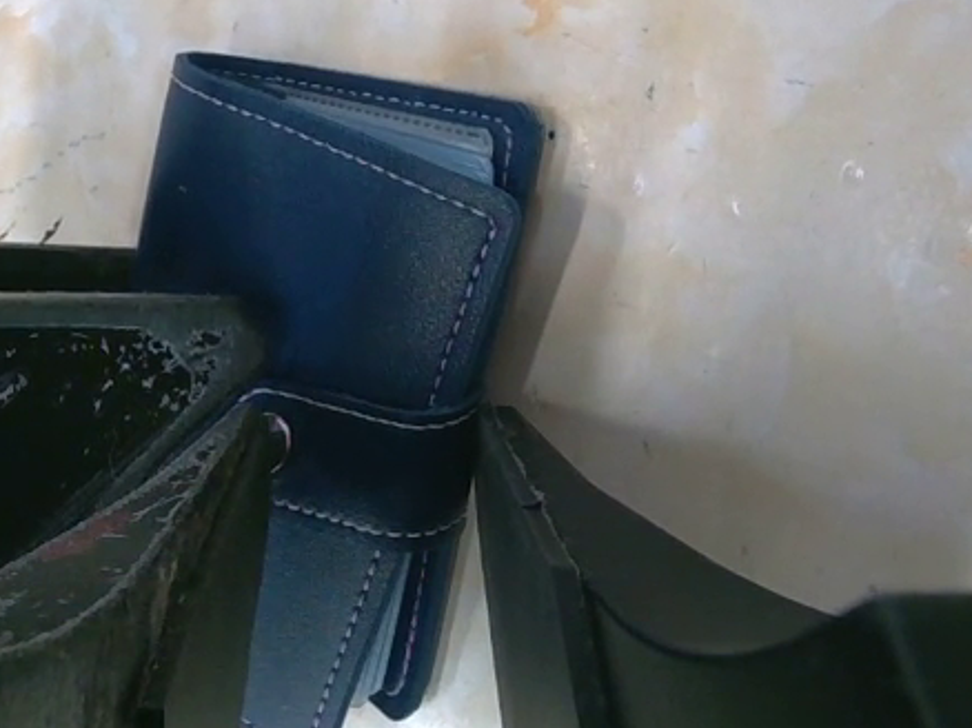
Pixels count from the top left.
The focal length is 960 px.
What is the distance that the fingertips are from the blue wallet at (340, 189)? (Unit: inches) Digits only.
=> 1.4
